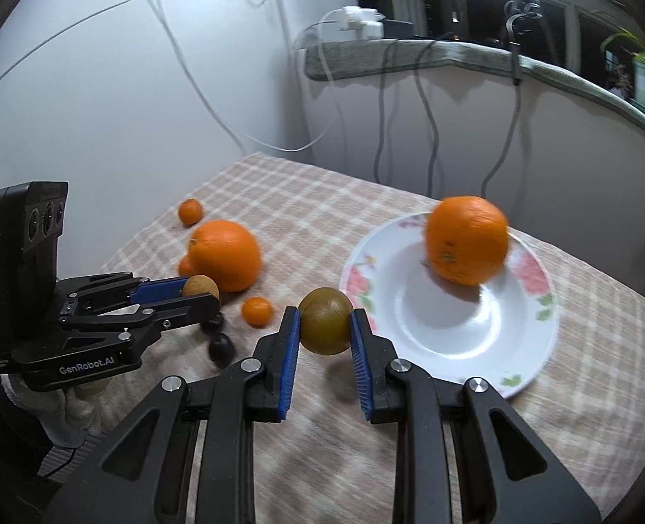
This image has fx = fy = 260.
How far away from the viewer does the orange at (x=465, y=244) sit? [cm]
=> 16.5
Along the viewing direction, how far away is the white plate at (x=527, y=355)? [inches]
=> 5.2
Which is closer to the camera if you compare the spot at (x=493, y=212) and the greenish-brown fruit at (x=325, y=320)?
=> greenish-brown fruit at (x=325, y=320)
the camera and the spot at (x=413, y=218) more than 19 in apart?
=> no
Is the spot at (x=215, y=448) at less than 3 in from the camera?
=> yes
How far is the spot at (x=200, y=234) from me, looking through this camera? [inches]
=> 8.3
